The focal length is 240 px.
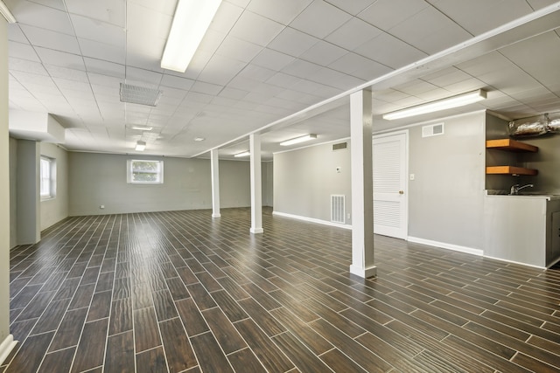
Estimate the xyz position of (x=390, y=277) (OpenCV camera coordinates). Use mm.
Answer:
(1423, 1170, 3047)

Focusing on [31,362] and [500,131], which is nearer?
[31,362]

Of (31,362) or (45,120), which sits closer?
(31,362)

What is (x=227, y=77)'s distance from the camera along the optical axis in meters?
2.77

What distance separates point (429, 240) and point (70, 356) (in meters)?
5.38

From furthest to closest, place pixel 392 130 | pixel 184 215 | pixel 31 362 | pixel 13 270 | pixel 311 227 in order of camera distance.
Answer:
pixel 184 215
pixel 311 227
pixel 392 130
pixel 13 270
pixel 31 362

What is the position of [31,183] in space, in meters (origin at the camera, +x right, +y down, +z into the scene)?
(-4.96, -0.05, 4.74)

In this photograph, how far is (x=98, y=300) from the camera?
97.6 inches

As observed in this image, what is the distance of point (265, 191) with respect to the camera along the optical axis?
42.1 feet

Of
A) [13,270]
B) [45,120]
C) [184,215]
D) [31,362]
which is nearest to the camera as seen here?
[31,362]

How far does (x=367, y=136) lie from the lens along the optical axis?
9.86 ft

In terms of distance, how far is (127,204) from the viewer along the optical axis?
9.82 meters

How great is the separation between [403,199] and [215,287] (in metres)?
4.24

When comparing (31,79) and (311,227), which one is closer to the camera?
(31,79)

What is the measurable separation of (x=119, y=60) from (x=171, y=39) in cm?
79

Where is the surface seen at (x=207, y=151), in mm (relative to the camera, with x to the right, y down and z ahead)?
(-2757, -1337, 9055)

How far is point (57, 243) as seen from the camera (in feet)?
15.9

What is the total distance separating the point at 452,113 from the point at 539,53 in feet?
6.73

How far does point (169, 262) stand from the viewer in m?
3.69

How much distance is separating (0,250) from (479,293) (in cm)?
430

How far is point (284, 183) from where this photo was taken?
9.00 m

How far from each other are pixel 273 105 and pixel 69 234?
5.90 meters

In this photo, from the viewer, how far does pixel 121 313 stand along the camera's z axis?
2.22 meters
